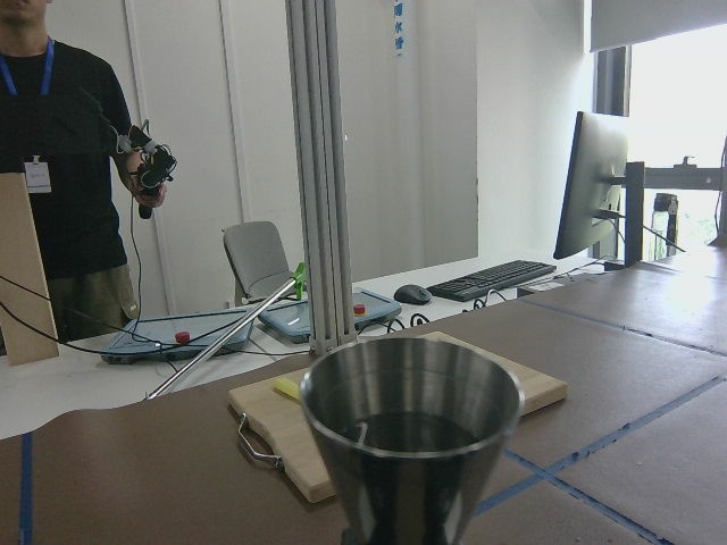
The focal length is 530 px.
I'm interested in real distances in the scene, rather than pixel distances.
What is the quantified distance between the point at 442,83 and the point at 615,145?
1.483 meters

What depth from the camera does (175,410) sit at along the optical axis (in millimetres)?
640

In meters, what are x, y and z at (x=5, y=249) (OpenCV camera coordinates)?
(-0.727, -0.053, 1.066)

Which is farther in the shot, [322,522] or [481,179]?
[481,179]

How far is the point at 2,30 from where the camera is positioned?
142.6cm

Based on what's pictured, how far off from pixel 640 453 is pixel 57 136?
3.781 feet

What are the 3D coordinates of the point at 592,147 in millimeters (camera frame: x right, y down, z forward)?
(498, -280, 1151)

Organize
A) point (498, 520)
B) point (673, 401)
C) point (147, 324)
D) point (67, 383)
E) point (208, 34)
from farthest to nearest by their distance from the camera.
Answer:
point (208, 34)
point (147, 324)
point (67, 383)
point (673, 401)
point (498, 520)

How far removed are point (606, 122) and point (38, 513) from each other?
48.16 inches

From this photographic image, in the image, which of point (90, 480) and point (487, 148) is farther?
point (487, 148)

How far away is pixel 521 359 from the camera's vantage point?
0.727m

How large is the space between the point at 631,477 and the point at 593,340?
34.6 centimetres

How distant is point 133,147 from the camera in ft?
3.932

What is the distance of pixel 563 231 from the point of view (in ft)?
3.752

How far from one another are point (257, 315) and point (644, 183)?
3.146 ft

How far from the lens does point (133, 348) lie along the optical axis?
1087 mm

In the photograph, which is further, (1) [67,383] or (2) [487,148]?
(2) [487,148]

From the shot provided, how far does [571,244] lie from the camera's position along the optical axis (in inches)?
47.15

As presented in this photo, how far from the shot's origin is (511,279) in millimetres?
1471

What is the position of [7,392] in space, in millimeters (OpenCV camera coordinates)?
(-660, 216, 974)

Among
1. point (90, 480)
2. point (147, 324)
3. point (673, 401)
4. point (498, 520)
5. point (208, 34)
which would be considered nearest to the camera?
point (498, 520)

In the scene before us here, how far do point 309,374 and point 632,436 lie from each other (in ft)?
1.478

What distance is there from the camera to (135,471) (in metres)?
0.518
